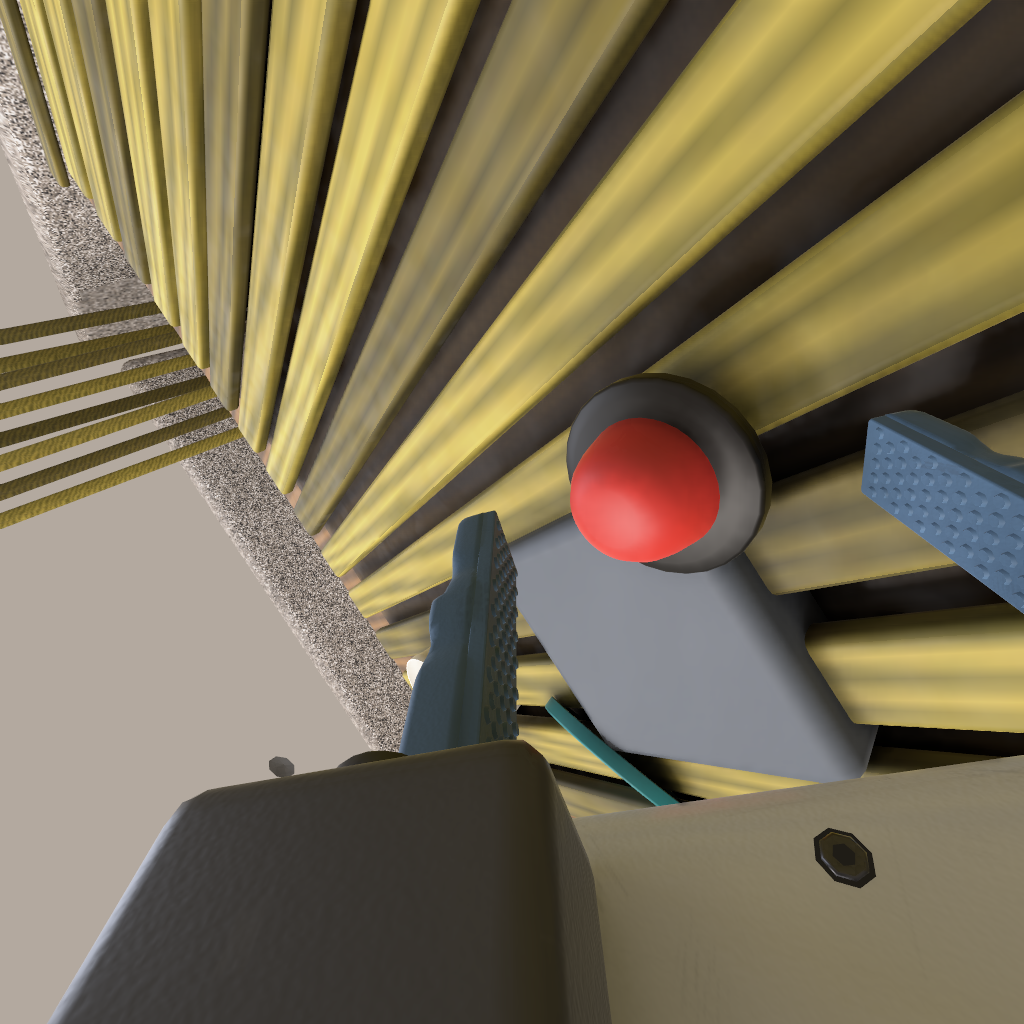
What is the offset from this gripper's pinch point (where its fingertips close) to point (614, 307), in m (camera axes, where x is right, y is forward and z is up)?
(0.037, 0.029, 0.080)

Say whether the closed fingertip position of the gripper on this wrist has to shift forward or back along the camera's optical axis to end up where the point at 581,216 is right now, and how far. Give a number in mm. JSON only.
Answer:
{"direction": "forward", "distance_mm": 22}

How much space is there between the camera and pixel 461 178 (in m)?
0.184

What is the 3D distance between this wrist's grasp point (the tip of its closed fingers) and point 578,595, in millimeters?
102

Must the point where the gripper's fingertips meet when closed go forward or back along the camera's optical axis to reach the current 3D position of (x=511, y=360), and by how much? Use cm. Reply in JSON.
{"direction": "forward", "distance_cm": 7.3}

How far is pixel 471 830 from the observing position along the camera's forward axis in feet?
0.097

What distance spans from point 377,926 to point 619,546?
0.127 metres

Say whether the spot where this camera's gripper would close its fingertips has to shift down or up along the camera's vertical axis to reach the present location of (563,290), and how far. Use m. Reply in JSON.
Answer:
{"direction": "up", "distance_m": 0.091}

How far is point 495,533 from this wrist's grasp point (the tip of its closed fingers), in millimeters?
15

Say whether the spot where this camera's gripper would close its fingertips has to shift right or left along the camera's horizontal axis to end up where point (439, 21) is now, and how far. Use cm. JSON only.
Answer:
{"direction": "left", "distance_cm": 2.4}

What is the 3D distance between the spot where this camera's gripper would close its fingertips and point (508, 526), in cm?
13.4

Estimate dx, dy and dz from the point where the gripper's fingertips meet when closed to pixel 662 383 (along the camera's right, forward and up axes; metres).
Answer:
(0.046, 0.002, 0.046)

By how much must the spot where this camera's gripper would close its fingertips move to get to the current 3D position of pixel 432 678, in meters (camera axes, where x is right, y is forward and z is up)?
(-0.013, -0.053, -0.022)

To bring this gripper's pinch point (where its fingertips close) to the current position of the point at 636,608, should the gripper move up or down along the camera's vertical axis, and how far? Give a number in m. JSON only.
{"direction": "down", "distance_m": 0.034}

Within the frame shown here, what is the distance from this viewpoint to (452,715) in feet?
0.247

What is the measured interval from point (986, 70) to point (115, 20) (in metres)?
0.479

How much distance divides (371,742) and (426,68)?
10.657ft

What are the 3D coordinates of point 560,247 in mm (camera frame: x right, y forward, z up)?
(17, 169, 95)

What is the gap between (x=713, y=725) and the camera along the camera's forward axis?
20.4 centimetres

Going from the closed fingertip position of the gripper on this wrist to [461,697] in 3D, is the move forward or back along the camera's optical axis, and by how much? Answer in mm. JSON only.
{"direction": "back", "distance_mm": 58}
